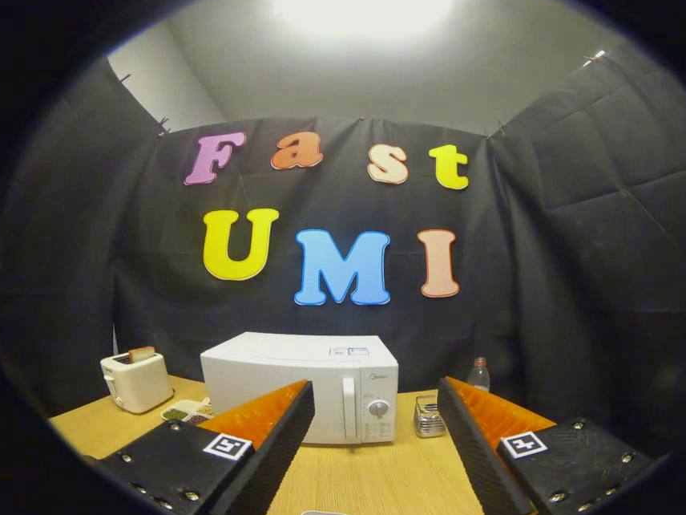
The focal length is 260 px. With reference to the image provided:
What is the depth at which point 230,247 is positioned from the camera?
37.44 inches

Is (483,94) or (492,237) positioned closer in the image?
(492,237)

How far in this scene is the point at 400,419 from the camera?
20.66 inches

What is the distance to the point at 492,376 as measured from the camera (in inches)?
30.50

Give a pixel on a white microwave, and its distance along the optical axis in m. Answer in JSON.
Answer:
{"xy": [327, 402], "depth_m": 0.421}

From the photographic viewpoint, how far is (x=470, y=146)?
3.665 ft

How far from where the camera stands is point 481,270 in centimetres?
92.2

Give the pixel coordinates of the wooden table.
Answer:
(380, 477)

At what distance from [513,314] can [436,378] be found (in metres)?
0.40

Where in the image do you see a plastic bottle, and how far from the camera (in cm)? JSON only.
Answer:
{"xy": [478, 375], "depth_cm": 46.9}

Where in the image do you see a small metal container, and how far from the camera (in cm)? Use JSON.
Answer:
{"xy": [429, 417], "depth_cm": 44.2}

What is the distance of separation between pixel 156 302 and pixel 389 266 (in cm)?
95.7

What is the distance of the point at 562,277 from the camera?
1.888ft

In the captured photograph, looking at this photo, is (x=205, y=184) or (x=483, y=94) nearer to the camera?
(x=205, y=184)

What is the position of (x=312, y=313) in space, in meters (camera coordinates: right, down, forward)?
(-0.111, 0.220, 0.896)

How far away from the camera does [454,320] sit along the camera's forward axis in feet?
2.92

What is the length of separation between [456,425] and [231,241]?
100.6 centimetres

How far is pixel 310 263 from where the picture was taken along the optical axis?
94.0cm

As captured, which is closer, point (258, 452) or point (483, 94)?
point (258, 452)

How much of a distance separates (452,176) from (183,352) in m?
1.42

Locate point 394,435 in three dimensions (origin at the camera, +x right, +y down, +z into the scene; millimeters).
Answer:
(91, 415, 410)

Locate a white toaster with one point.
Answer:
[135,379]
